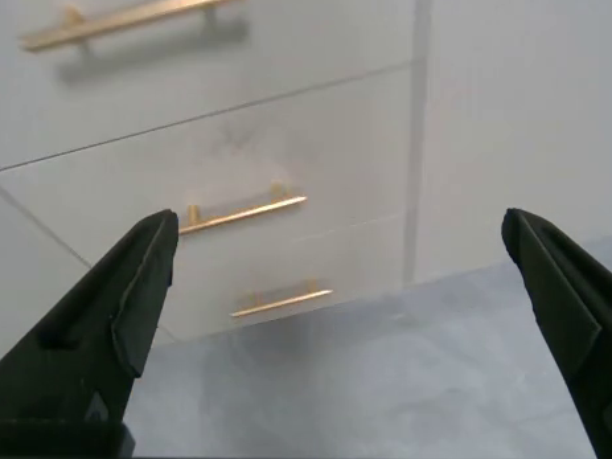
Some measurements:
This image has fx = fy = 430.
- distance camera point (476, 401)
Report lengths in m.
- Maybe 0.736 m.
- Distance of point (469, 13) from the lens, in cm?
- Looks like 37.5 cm.
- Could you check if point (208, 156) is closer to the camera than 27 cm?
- No
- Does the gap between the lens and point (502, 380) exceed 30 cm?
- Yes
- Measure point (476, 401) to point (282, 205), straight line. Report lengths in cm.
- My estimate is 51.6 cm.
